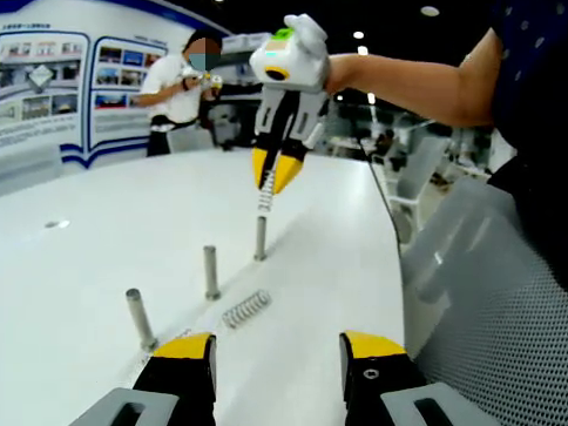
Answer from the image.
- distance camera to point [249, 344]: 19.0 centimeters
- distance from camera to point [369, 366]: 7.4 centimeters
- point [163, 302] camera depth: 22.3 centimeters
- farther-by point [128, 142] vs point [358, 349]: 199.3 centimeters
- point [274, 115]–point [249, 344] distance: 24.7 centimeters
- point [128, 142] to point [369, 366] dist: 267.1 centimeters
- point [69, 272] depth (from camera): 22.7 centimeters
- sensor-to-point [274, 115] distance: 28.2 centimeters
